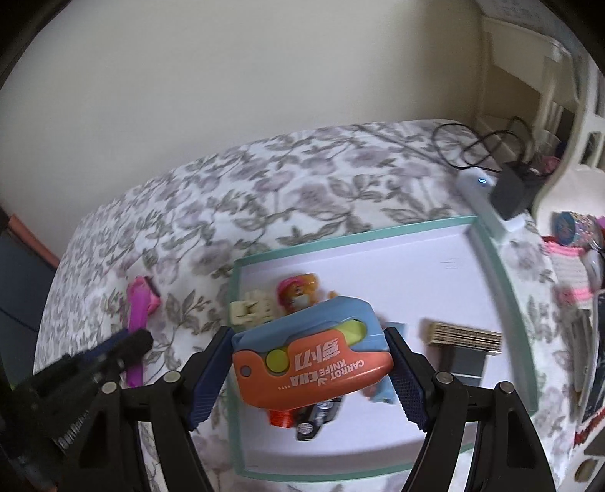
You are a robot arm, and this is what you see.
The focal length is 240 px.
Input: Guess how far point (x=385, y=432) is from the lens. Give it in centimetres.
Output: Approx. 15.0 centimetres.
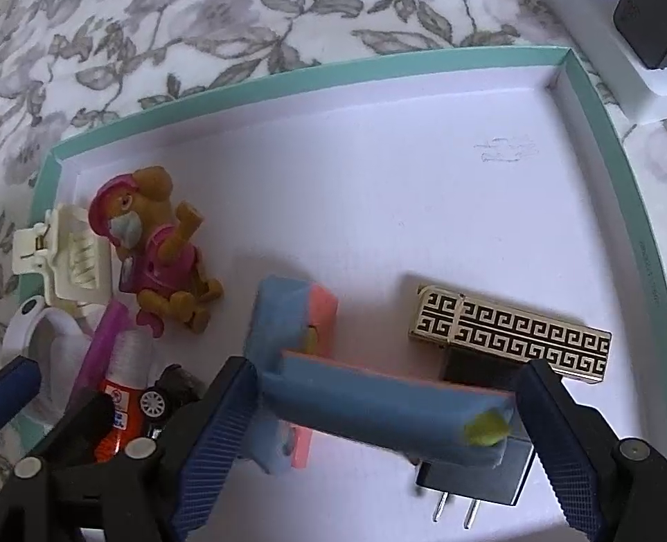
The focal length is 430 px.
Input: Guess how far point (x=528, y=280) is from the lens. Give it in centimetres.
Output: Approx. 16.5 centimetres.
